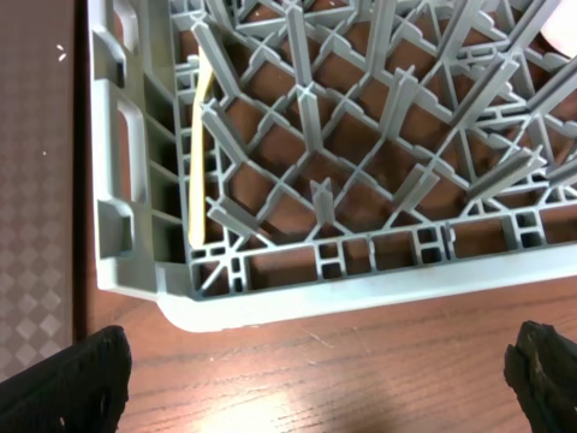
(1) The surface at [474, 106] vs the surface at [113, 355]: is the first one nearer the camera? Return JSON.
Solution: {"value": false}
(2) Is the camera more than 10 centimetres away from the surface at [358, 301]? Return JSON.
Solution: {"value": true}
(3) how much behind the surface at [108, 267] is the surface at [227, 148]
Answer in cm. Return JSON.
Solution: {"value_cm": 6.0}
